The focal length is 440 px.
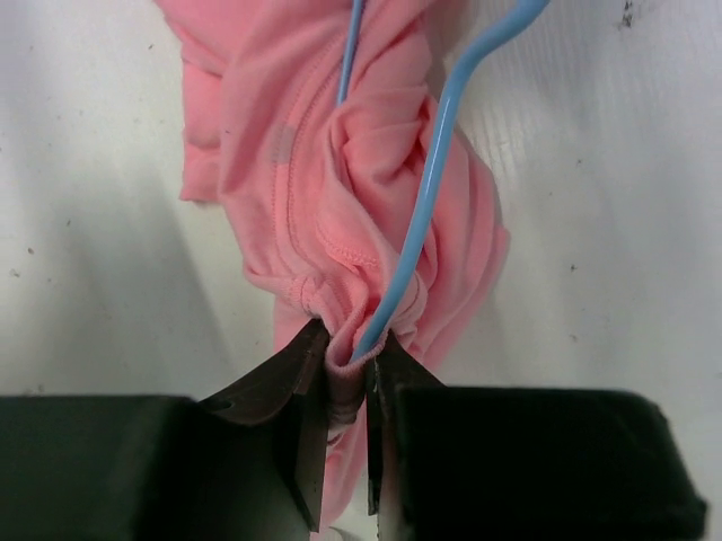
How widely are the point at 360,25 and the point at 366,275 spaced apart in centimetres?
9.6

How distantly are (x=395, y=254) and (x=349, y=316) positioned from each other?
2.7cm

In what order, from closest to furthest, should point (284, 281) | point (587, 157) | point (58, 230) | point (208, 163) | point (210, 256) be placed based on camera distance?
point (284, 281), point (587, 157), point (208, 163), point (210, 256), point (58, 230)

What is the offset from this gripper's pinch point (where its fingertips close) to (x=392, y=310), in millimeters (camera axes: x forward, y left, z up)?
(-21, -14, 5)

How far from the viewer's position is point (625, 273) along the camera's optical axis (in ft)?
0.600

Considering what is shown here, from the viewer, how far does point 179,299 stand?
0.867ft

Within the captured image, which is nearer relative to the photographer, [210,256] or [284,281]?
[284,281]

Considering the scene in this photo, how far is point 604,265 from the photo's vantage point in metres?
0.185

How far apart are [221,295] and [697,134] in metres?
0.233

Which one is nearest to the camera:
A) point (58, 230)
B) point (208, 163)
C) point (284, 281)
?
point (284, 281)

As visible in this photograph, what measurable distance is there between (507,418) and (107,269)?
0.299 m

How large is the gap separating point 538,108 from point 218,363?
8.49 inches

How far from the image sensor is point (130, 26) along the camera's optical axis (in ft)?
0.780

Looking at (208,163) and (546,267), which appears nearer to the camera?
(546,267)

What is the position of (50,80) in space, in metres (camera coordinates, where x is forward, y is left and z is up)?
(0.264, 0.186, 0.113)

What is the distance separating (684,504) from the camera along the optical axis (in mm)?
31

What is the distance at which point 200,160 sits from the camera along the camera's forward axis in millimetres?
224

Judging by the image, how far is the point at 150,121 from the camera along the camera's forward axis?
246 millimetres

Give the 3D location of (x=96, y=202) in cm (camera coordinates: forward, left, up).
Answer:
(27.1, 16.3, 4.2)

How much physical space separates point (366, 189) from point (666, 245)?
0.401 feet

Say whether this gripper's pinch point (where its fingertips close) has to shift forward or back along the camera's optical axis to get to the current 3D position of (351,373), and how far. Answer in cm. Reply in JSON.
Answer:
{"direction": "back", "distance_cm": 3.7}

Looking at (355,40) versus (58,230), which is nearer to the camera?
(355,40)

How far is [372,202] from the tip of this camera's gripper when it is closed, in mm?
43

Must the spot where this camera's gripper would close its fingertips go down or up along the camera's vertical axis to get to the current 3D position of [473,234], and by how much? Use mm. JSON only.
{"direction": "up", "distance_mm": 31}

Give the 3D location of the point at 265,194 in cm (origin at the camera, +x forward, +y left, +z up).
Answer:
(17.5, 3.8, 3.0)

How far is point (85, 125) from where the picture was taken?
0.262 metres

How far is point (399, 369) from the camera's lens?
0.097 metres
